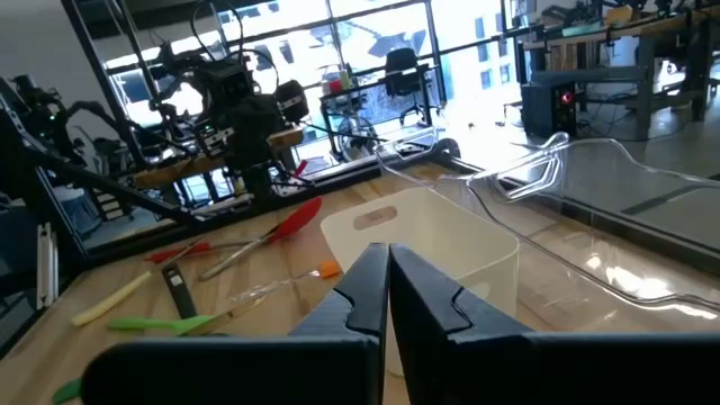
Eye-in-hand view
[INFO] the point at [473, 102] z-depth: 13.5 ft
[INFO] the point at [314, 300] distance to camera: 1.4 ft
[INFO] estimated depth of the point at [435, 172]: 2.4 ft
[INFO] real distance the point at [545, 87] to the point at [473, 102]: 2.8 ft
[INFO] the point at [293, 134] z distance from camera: 2.1 ft
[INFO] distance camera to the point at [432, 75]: 13.3 ft
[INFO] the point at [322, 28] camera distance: 12.1 ft
